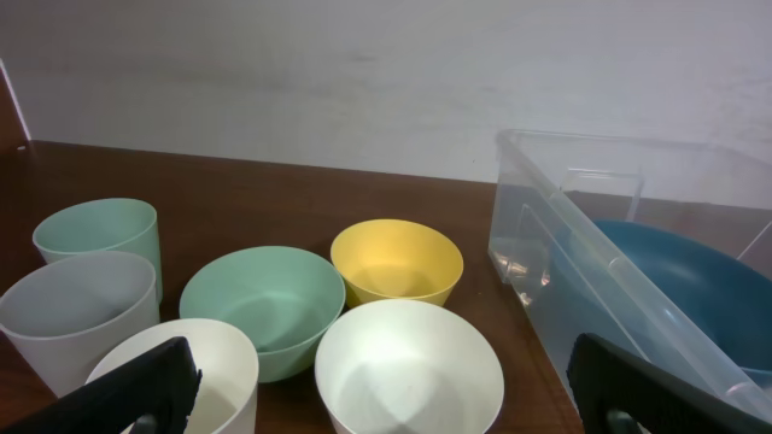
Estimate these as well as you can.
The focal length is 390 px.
Shifting the gripper to the camera's left: is that moving closer to the green cup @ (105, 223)? -> yes
If the robot grabbed at the view's centre and missed the green cup, on which side of the green cup did that attempt land, left or right? -> right
